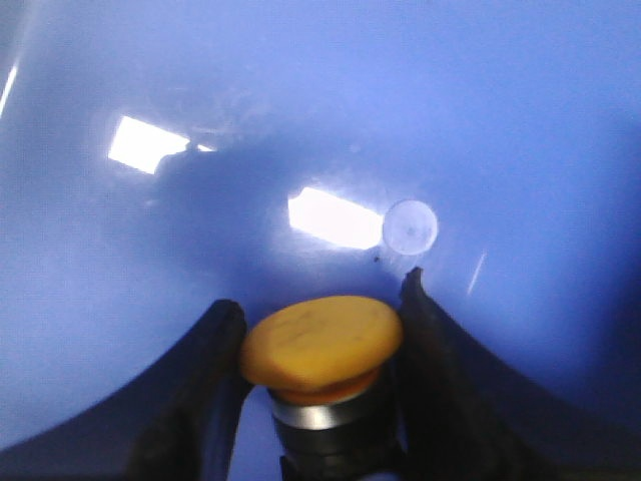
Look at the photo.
[request] Estimate the real-world distance between the point at (262, 391) and the button at (323, 346).
[reply] approximately 39 mm
[request] Is the point at (262, 391) less than 60 mm away from where the picture was taken?
[reply] no
[request] Is the button at (323, 346) further back in the scene than the point at (106, 127)?
[reply] no
[request] Of the point at (237, 330) and the point at (554, 413), is the latter farther from the camera?
[reply] no
[request] Tell me if the point at (57, 272) is beyond 300 mm from the camera.
[reply] no
[request] Estimate the camera's range to the point at (564, 251).
[reply] approximately 143 mm
[request] Please report the distance between the lens and the point at (193, 20).
[reply] approximately 126 mm
